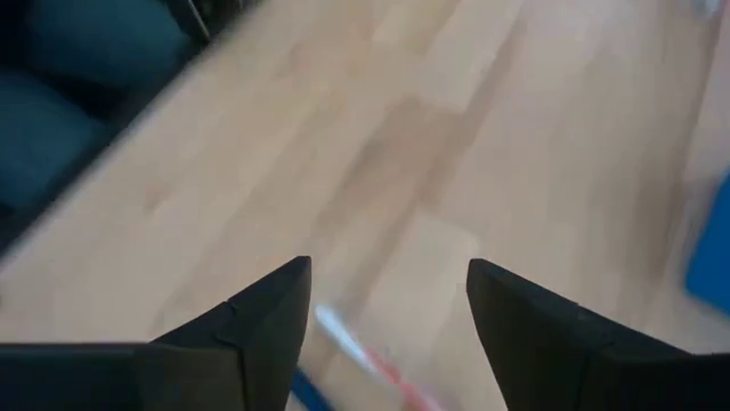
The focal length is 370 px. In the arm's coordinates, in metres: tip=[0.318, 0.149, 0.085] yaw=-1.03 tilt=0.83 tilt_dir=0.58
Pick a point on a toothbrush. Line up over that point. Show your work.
Toothbrush: at (368, 354)
Spot straight below the gripper: (389, 325)
Offset right in the picture ~ -0.011 m
Offset up in the picture ~ -0.014 m
Picture right, in the arm's axes = (cos(yaw), sin(yaw)) = (cos(-1.03), sin(-1.03)) = (0.515, -0.857)
Picture up, in the arm's axes = (-sin(yaw), cos(yaw)) = (0.857, 0.515)
Move = offset right * picture right + offset up * picture up = -0.011 * (0.515, -0.857) + (-0.014) * (0.857, 0.515) = (-0.018, 0.002) m
New position = tip + move = (0.318, 0.149) + (-0.018, 0.002) = (0.300, 0.151) m
Distance to move = sqrt((-0.018)**2 + 0.002**2) = 0.018 m
Lined up already (within 0.02 m)? 0.018 < 0.02, so yes
